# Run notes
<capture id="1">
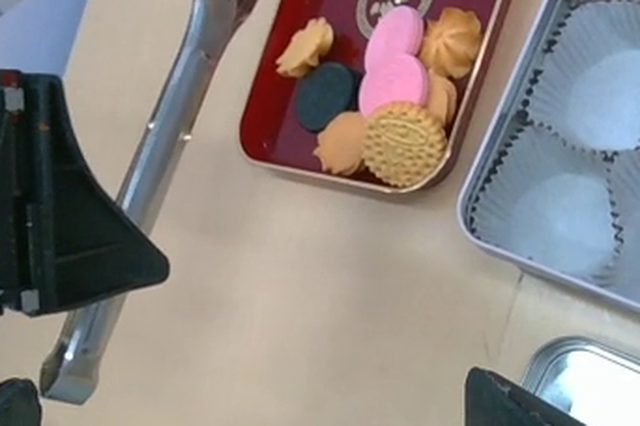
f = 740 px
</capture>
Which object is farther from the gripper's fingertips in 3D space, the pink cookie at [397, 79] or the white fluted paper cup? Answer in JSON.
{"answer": "pink cookie"}
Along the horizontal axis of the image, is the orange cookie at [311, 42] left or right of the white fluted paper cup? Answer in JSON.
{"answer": "left"}
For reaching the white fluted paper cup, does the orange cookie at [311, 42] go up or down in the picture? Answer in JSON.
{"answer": "down"}
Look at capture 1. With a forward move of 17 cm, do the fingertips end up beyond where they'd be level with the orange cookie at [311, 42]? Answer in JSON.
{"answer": false}
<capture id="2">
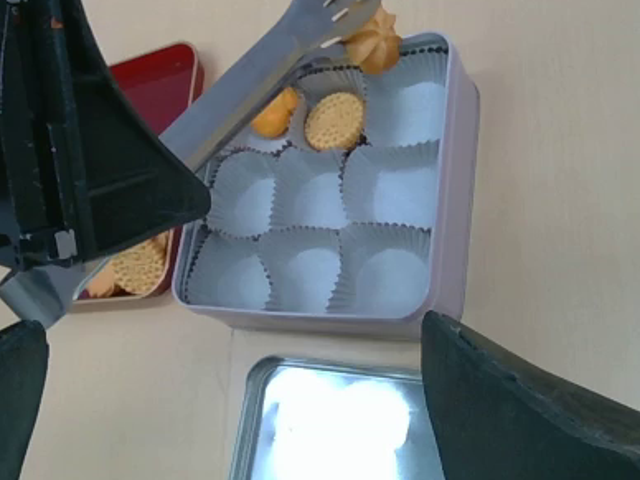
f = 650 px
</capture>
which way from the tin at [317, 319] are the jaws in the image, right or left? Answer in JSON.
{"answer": "left"}
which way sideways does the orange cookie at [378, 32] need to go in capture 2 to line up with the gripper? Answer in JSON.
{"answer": "left"}
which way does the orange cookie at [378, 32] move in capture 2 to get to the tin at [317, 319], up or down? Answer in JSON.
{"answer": "down"}
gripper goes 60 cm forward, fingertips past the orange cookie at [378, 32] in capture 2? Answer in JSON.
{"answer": true}
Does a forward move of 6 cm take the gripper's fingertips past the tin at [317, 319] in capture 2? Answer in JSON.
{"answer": false}
